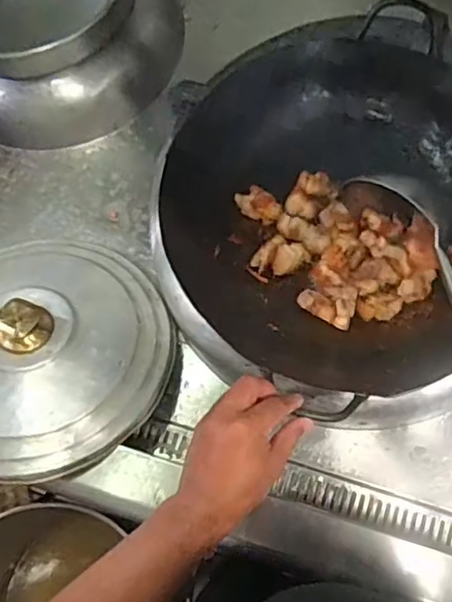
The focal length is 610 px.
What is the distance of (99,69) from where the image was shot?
0.930 metres

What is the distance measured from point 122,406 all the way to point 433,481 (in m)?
0.398

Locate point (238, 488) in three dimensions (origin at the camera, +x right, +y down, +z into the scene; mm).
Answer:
(11, 159, 506)

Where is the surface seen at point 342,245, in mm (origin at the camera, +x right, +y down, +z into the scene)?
(146, -68, 755)

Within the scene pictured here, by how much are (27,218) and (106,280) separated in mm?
191

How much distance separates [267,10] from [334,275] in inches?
18.79

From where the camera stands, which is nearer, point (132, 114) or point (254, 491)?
point (254, 491)

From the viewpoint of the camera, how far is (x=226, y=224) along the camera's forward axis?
0.768 m

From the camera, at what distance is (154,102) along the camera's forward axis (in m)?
0.959

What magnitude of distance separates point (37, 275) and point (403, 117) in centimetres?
50.8

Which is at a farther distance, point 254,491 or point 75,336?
point 75,336

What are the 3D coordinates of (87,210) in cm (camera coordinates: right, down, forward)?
(-19.8, -12.9, 91.2)

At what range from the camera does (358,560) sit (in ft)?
2.147

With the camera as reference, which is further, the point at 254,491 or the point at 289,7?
the point at 289,7

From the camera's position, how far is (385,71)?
2.530 ft

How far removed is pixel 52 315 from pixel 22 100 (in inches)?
13.36

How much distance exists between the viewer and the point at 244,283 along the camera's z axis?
0.732 metres

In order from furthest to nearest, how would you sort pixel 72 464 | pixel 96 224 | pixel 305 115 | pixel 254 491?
1. pixel 96 224
2. pixel 305 115
3. pixel 72 464
4. pixel 254 491

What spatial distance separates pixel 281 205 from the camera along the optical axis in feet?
2.599

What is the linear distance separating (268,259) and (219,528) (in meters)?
0.351

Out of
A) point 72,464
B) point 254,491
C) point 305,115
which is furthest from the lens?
point 305,115

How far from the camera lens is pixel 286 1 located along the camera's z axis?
97.8cm

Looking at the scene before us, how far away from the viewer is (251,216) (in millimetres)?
780
